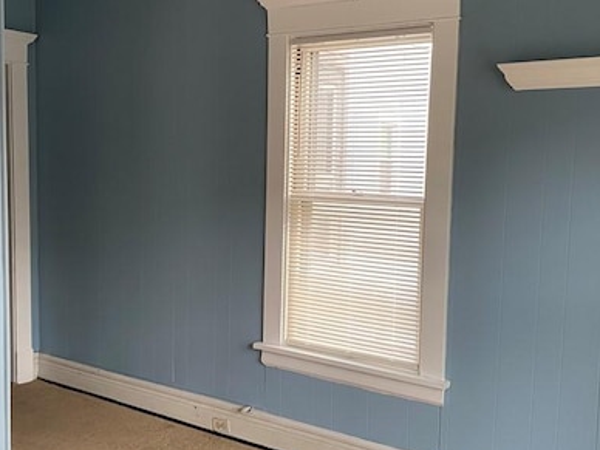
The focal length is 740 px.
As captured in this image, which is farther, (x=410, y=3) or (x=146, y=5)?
(x=146, y=5)

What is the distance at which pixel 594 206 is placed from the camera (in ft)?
8.81

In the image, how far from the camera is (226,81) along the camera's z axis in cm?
360

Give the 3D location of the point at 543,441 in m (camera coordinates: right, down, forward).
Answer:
(0.94, 0.84, 2.84)

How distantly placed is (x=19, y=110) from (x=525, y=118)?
2.93 meters

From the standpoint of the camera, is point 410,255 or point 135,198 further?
point 135,198

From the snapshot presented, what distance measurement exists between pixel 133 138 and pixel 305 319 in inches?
54.8

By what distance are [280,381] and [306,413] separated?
0.20 metres

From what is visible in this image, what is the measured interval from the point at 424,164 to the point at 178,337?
5.44 ft

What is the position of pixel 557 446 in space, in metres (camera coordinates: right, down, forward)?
(0.99, 0.85, 2.81)

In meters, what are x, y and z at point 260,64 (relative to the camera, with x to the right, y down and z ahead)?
(-0.19, -0.75, 3.48)

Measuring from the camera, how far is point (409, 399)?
314 cm

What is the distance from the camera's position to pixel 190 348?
3838mm

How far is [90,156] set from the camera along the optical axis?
4.16 meters

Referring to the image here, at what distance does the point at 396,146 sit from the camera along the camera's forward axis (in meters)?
3.12

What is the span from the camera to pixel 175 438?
366cm

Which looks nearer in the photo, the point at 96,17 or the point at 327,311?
the point at 327,311

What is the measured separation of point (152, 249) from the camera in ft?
12.9

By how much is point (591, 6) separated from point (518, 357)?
1329 mm

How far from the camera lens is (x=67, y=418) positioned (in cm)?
390

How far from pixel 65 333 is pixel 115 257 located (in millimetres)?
684
